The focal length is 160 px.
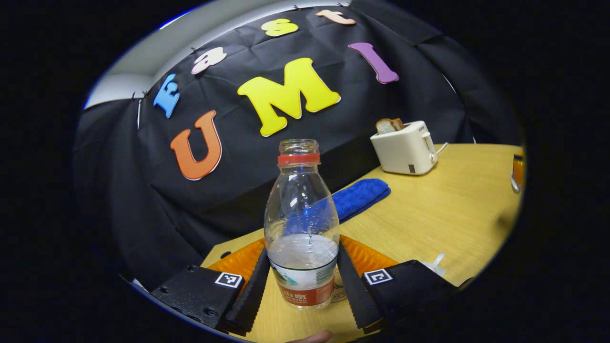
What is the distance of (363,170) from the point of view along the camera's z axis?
54.3cm

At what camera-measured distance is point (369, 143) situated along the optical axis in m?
0.517

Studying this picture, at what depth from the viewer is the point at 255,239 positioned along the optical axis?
1.530ft

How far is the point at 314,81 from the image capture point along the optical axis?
477 millimetres

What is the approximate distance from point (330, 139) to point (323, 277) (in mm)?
482

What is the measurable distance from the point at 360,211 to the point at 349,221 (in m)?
0.038

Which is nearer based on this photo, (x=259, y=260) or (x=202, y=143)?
(x=259, y=260)

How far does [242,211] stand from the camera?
0.536m

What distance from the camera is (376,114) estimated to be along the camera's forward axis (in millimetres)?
499

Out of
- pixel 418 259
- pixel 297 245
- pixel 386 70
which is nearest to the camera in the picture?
pixel 297 245

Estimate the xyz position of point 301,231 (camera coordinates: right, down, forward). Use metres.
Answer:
(-0.001, 0.040, 0.089)

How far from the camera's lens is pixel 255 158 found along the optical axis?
1.683 feet

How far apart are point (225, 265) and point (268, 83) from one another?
0.631 meters

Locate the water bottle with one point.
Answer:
[301, 224]

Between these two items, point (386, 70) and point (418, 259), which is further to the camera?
point (386, 70)

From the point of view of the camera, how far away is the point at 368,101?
489 millimetres

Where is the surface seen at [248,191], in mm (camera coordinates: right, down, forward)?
(-199, 65, 520)

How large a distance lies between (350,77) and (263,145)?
47.1 centimetres
